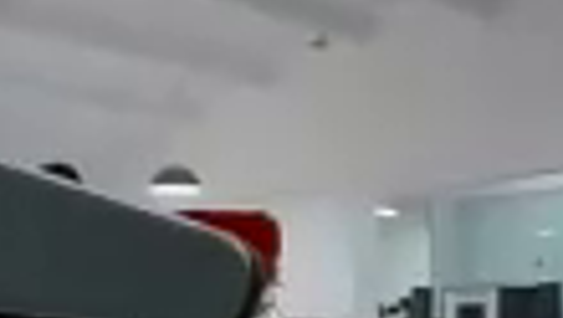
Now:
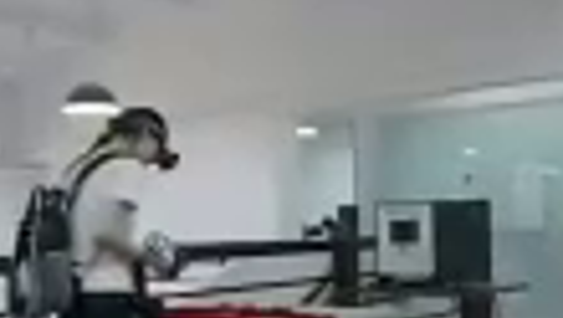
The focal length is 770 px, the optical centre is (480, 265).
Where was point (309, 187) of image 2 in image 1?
[387, 267]
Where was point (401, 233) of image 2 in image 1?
out of view
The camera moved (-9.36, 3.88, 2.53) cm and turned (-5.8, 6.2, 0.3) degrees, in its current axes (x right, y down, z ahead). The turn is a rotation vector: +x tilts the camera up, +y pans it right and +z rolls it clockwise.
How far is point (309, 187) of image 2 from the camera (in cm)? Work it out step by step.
Match in image 1: (387, 267)
Lens distortion: small
Without the rotation = (387, 267) rotated by (5.8, -6.2, -0.3) degrees = (300, 189)
Shift in x = 300 − 309 = -9 px, too small to triangulate
Depth by eye ≈ 551.3 cm
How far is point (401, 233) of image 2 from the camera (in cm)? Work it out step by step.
Match in image 1: out of view, so can't triangulate
Depth by eye ≈ 423.3 cm
